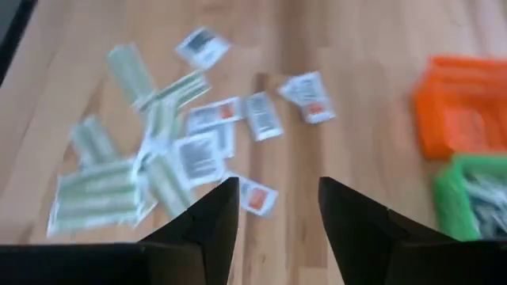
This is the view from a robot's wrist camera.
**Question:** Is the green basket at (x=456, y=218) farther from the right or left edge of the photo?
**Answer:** left

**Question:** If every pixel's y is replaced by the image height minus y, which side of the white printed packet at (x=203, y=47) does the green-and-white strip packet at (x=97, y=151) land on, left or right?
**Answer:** left

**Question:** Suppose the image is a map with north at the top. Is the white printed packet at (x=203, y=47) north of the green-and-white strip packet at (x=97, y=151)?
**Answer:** yes

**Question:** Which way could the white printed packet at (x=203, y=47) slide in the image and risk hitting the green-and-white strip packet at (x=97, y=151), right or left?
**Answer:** left

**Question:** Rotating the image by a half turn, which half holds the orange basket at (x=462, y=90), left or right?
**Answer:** left

